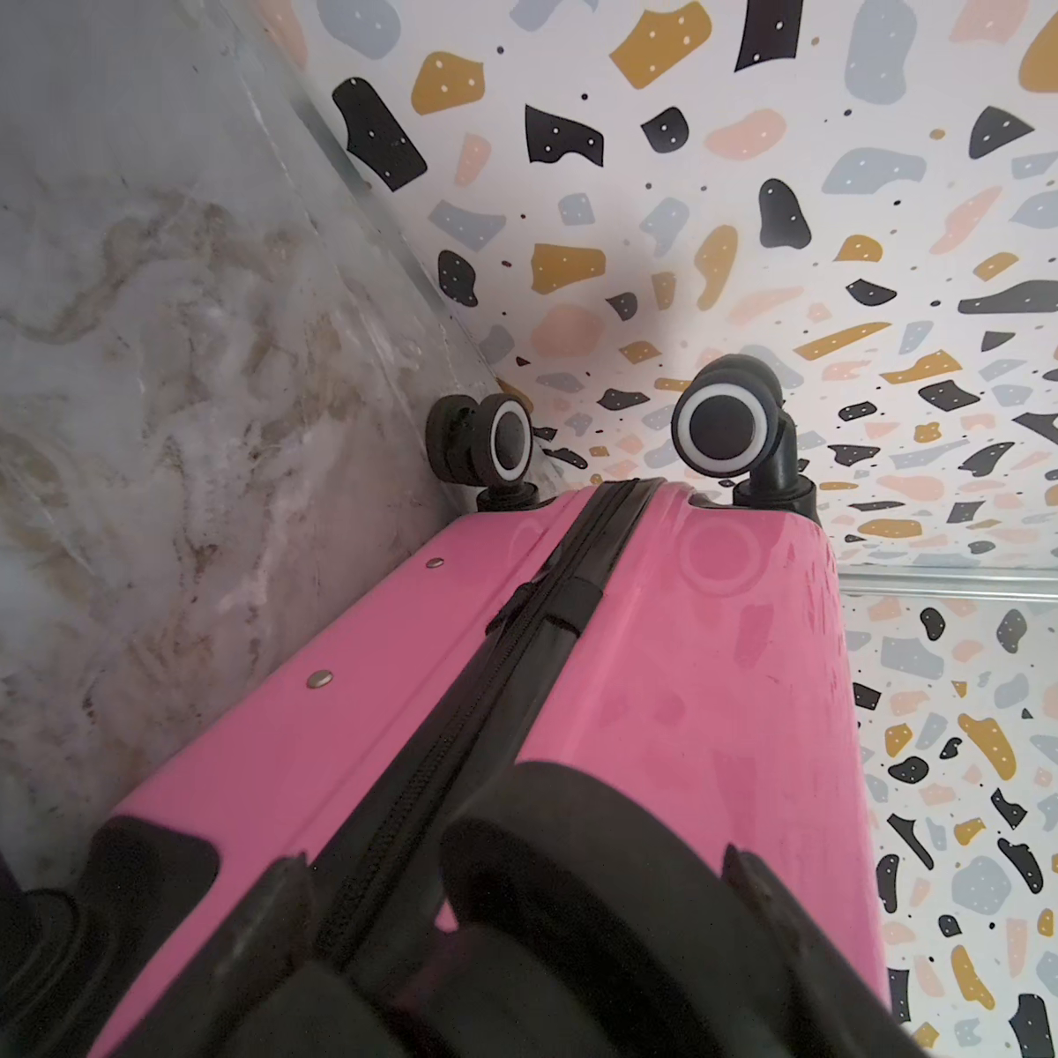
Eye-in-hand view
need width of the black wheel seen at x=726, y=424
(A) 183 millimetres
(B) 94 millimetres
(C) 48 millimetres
C
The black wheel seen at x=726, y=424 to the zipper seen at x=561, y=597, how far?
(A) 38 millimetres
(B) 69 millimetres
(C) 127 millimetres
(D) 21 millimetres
C
